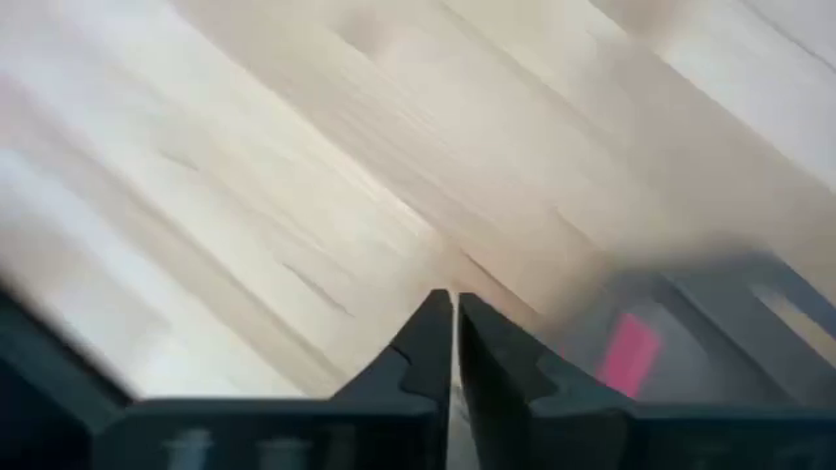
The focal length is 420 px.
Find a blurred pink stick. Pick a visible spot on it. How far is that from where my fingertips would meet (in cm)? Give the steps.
Where the fingertips would meet: pixel (457, 306), depth ≈ 10.9 cm
Blurred pink stick: pixel (630, 353), depth ≈ 21.7 cm
Forward = object depth - fingertip depth = 21.7 - 10.9 = 10.8 cm
Right of the fingertips ≈ 10.1 cm
Down from the fingertips ≈ 4.3 cm
Straight-line distance = √(forward² + right² + down²) = √(10.8² + 10.1² + 4.3²) = 15.4 cm
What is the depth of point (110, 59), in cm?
24.0
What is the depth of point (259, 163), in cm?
23.4
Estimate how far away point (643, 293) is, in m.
0.215
